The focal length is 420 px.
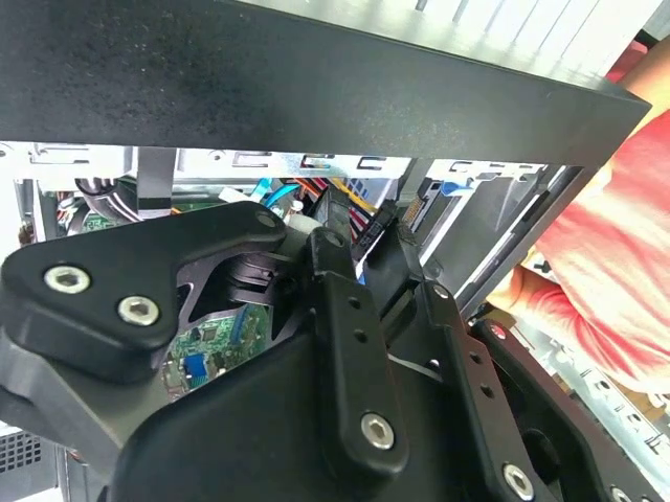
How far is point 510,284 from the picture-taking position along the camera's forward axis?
75.8 cm

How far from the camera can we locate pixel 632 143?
1.979ft

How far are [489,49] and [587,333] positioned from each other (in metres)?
0.723

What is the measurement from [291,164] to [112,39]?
6.1cm

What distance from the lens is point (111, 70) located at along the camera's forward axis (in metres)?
0.084

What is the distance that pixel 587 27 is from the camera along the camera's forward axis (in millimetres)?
398

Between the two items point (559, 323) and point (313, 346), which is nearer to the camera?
point (313, 346)

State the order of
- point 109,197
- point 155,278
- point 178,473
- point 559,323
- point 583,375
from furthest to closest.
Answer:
point 583,375 → point 559,323 → point 109,197 → point 155,278 → point 178,473

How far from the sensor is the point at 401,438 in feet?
0.220

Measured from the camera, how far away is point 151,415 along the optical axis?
6.2 centimetres

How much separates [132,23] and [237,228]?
0.048 metres

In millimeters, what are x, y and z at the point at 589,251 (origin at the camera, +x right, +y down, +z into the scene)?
(416, 6, 668)

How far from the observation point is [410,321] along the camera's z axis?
0.119m

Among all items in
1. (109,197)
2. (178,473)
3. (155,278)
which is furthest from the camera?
(109,197)

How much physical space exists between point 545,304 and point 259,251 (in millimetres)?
803

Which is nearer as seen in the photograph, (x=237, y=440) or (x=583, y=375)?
(x=237, y=440)

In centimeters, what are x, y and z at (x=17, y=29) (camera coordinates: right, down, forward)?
(-5.6, -3.8, 7.2)

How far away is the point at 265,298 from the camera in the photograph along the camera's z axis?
0.115m

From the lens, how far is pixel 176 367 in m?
0.461

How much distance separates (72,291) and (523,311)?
0.876 meters

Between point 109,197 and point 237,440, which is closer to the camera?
point 237,440

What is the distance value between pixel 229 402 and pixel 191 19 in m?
0.075

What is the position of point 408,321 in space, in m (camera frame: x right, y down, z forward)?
(0.022, 0.021, 0.120)
